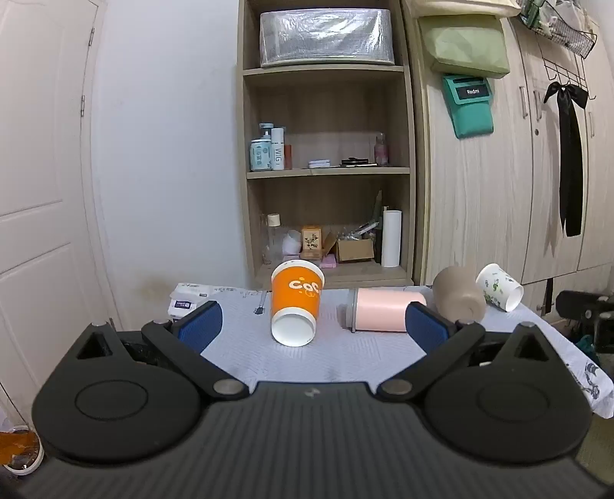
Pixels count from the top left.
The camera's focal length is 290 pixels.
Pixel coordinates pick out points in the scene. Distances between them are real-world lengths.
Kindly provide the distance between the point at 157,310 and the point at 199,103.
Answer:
About 98.2 cm.
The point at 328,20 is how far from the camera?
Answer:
About 62.3 cm.
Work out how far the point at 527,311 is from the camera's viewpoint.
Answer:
About 38.2 cm.
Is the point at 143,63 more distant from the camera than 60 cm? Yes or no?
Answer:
Yes.
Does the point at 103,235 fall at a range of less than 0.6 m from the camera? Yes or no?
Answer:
No.
